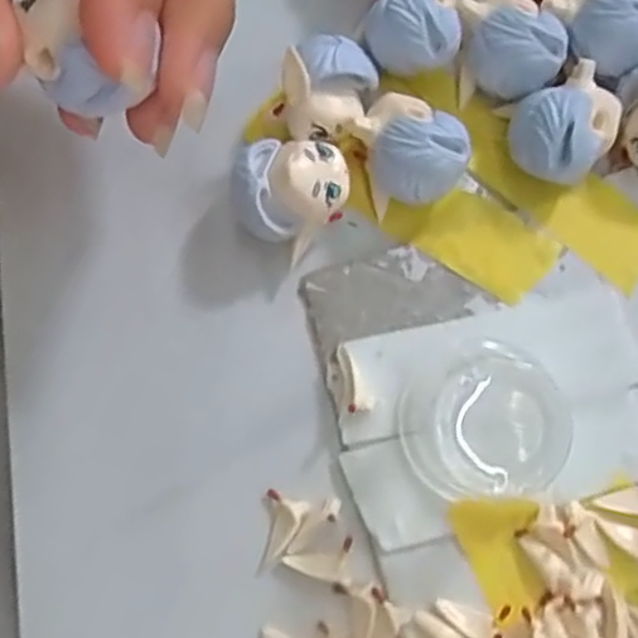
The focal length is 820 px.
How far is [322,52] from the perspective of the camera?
7.32 inches

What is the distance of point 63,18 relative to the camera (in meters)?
0.143

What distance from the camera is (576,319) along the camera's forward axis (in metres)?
0.195

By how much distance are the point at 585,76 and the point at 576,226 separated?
0.037 meters

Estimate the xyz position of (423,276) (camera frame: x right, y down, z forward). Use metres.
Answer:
(0.026, -0.011, 0.201)

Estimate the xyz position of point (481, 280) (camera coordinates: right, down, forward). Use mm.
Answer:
(40, -10, 198)

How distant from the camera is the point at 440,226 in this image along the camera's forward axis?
0.200 m

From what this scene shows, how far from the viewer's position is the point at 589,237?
0.198 meters

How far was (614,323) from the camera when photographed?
0.196m

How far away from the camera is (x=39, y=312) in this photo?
20.8cm

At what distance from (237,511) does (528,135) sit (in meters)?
0.113

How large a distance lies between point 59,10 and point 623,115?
13.2 centimetres

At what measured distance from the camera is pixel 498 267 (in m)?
0.197

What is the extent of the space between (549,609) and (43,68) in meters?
0.155

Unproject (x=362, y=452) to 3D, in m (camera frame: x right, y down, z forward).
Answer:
(0.010, 0.031, 0.196)

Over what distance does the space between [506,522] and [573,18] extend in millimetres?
121

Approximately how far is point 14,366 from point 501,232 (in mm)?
124

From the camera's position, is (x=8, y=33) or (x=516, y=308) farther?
(x=516, y=308)

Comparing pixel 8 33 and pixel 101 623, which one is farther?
pixel 101 623

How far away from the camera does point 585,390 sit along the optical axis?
0.193m
